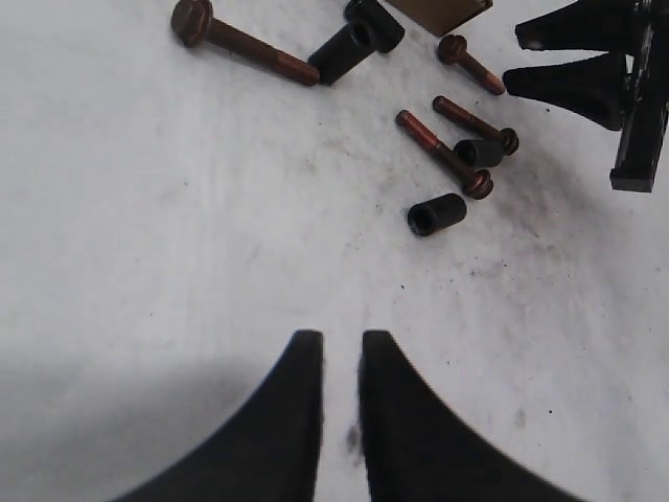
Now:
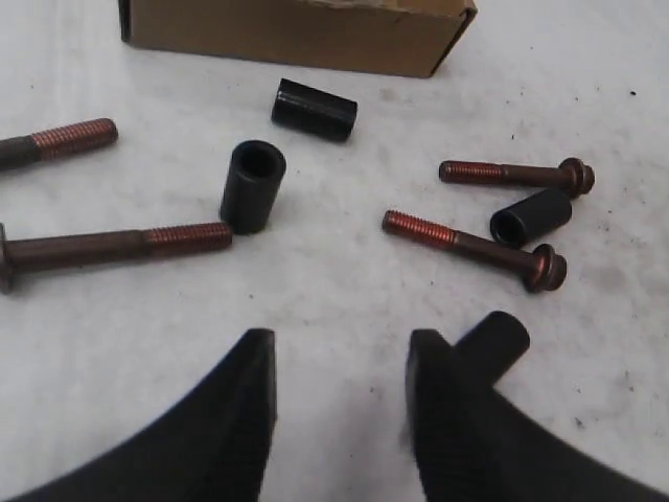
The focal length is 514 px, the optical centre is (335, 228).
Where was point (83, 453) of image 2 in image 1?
[226, 164]
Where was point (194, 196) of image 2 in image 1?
[295, 43]
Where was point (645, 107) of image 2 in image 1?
[550, 122]
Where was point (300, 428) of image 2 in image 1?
[337, 208]
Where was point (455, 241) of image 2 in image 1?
[437, 146]
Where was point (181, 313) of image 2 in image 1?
[281, 112]
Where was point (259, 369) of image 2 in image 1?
on the gripper
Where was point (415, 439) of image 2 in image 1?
on the gripper
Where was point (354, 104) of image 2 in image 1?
[403, 30]
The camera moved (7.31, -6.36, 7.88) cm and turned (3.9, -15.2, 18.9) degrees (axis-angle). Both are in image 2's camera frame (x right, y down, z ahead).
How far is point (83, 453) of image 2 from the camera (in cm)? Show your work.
Same point in image 1: (226, 164)
Lens distortion: small
Corrected for the turn = (226, 164) rotated by (-3.9, 15.2, -18.9) degrees = (353, 216)
Shift in x = 353 - 83 = 270 px
Pixels from centre = 353 - 335 = 18 px
Depth = (focal length · move right - pixels from centre · move ahead) / shift = (514 · 7.31 - 18 · 7.88) / 270 = (3757.34 - 141.84) / 270 = 3615.5 / 270 = 13.4 cm
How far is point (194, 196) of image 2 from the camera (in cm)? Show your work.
Same point in image 1: (295, 43)
Lens distortion: small
Corrected for the turn = (295, 43) rotated by (-3.9, 15.2, -18.9) degrees = (378, 81)
Shift in x = 378 - 194 = 184 px
Pixels from centre = 378 - 335 = 43 px
Depth = (focal length · move right - pixels from centre · move ahead) / shift = (514 · 7.31 - 43 · 7.88) / 184 = (3757.34 - 338.84) / 184 = 3418.5 / 184 = 18.6 cm
